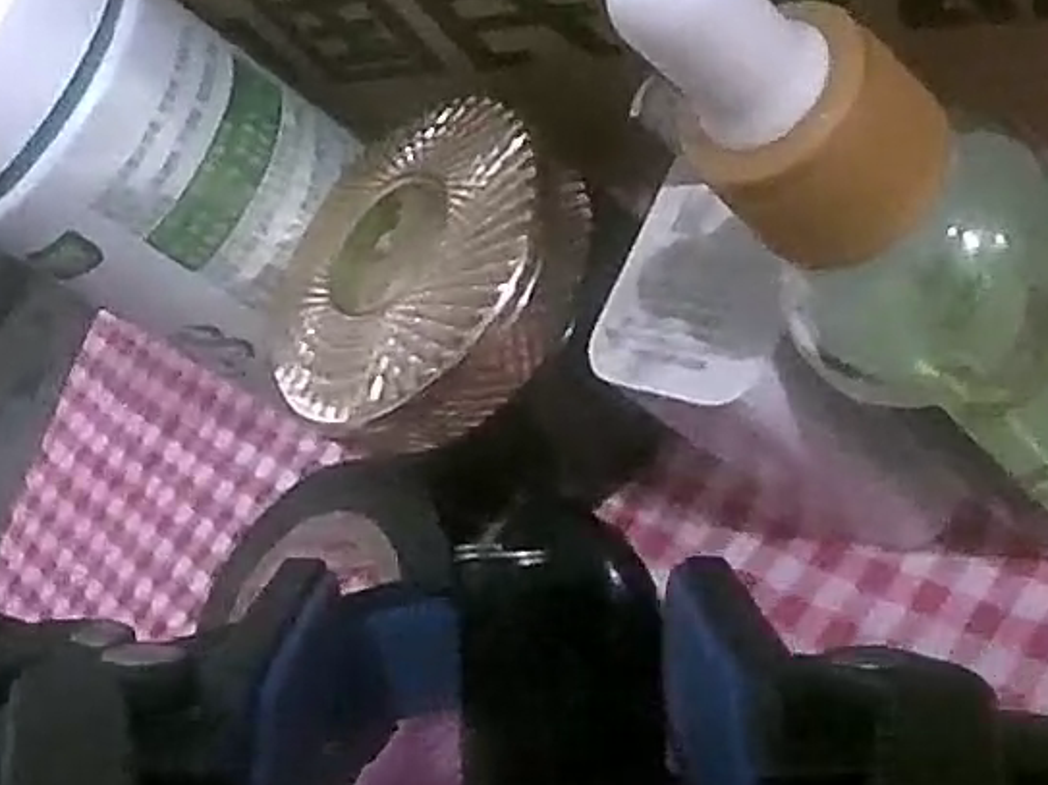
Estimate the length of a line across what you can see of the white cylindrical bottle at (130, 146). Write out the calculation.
Physical size ≈ 4.8 cm
Edges: (46, 274), (210, 28)
Apparent size = √((210 − 46)² + (274 − 28)²) = 296 px
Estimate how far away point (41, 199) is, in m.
0.21
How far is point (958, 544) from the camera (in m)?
0.17
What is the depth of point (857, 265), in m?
0.12
